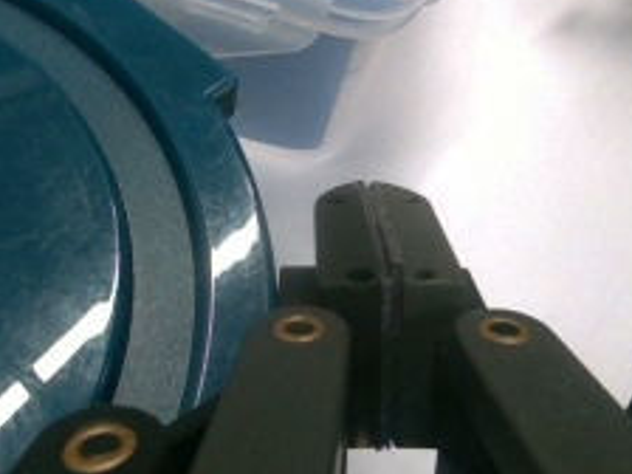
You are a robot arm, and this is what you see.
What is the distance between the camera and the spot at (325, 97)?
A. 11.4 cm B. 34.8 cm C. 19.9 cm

C. 19.9 cm

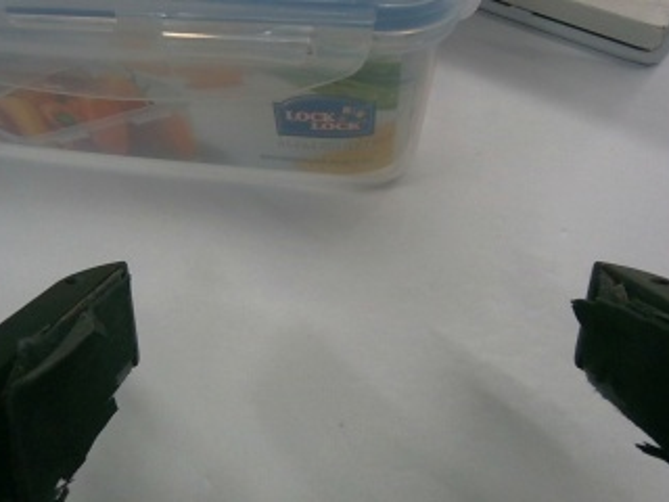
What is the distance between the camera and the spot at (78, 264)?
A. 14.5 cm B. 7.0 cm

A. 14.5 cm

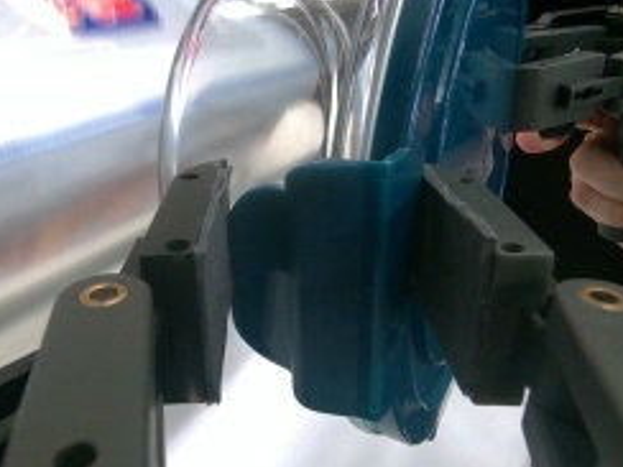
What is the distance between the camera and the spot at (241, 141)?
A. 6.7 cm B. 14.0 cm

B. 14.0 cm

